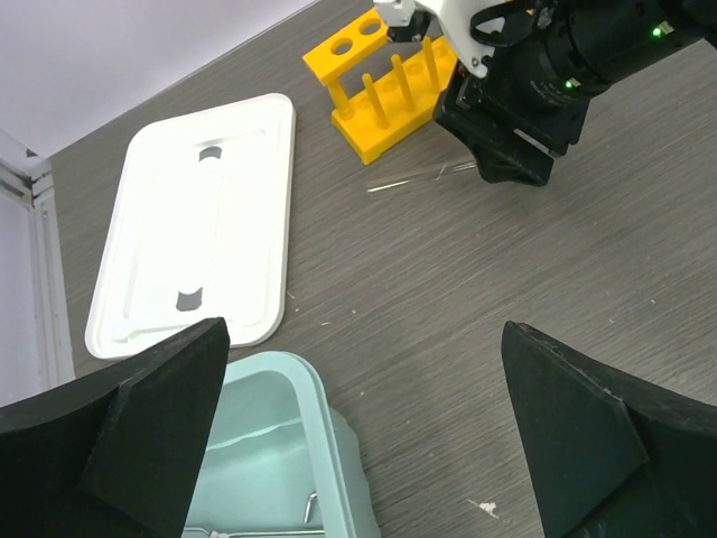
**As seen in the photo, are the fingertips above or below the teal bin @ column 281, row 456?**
above

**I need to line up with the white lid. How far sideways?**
18.2 cm left

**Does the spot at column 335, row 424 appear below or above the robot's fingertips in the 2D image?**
below

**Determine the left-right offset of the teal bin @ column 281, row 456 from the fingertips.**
7.0 cm left

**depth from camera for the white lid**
about 50.8 cm

